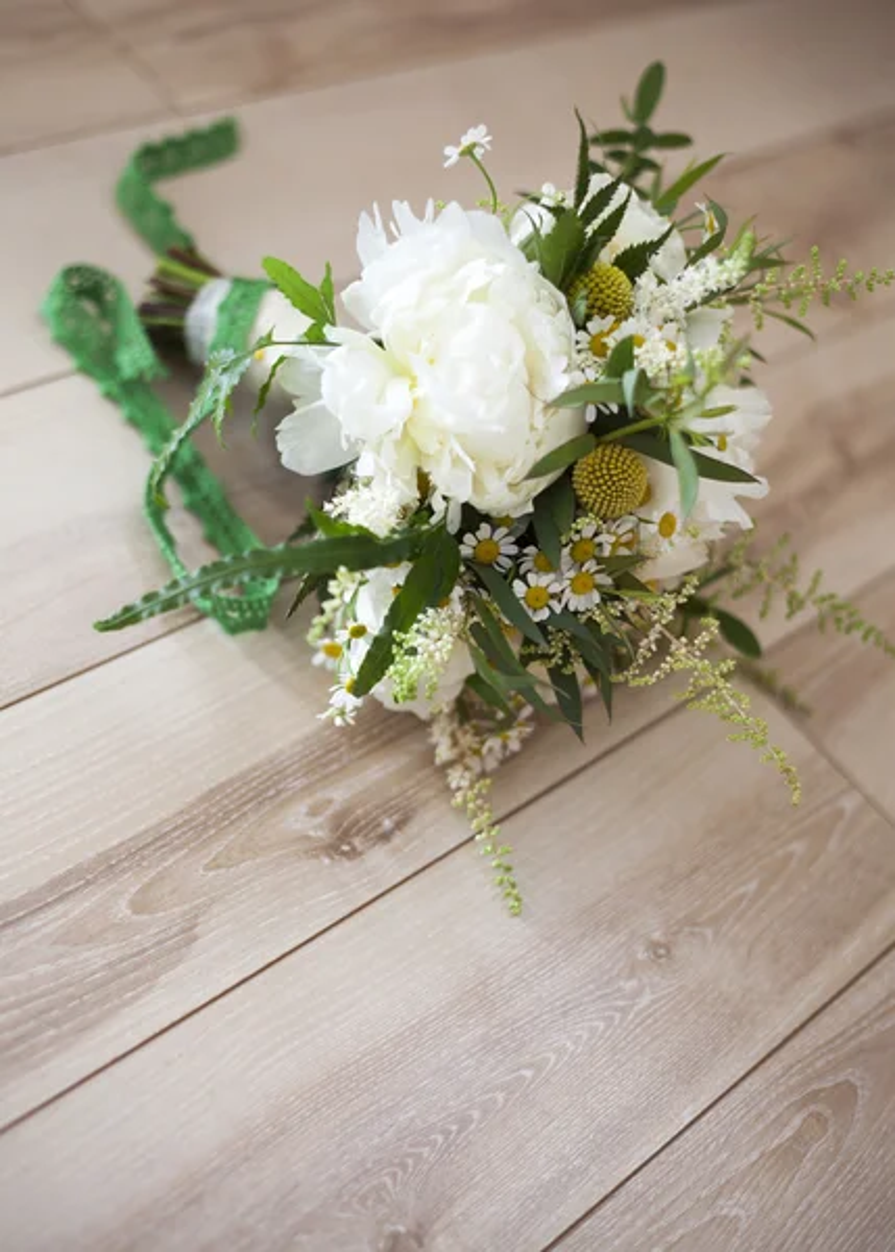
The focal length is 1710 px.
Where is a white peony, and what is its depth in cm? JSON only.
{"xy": [441, 366], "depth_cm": 60.1}
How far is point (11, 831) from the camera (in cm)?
71.1
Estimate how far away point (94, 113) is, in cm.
96.1
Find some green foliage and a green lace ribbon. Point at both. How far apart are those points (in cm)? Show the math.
Green foliage: pixel (272, 568), depth ≈ 59.8 cm
Green lace ribbon: pixel (138, 364), depth ≈ 83.6 cm
Offset across the image ≈ 14.0 cm
Depth offset = 83.6 - 59.8 = 23.8 cm
Straight-line distance = √(offset across the image² + depth offset²) = √(14.0² + 23.8²) = 27.6 cm
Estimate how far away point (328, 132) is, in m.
1.000
